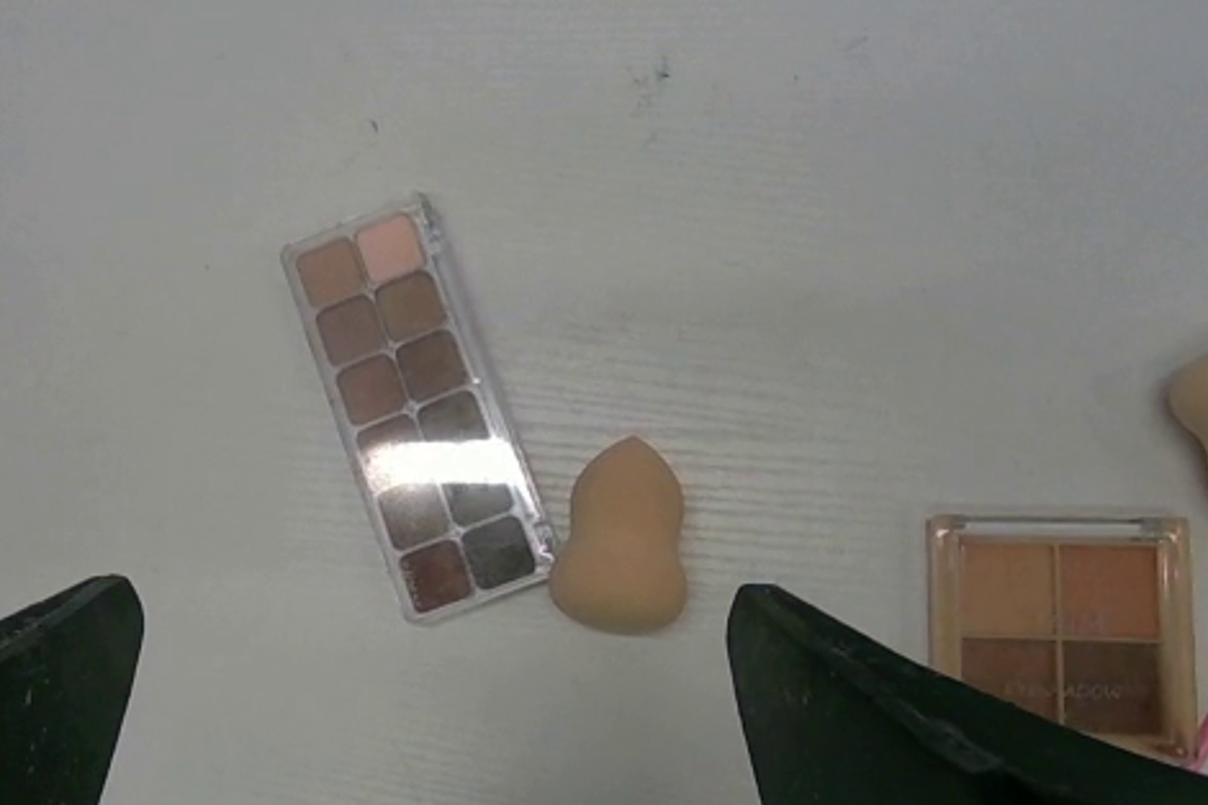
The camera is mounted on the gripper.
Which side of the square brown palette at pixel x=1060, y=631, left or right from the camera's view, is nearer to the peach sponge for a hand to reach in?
left

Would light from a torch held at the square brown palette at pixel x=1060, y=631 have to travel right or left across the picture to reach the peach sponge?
left

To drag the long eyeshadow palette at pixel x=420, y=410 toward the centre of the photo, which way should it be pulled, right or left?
right

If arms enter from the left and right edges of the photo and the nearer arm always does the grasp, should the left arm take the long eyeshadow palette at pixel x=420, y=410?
yes

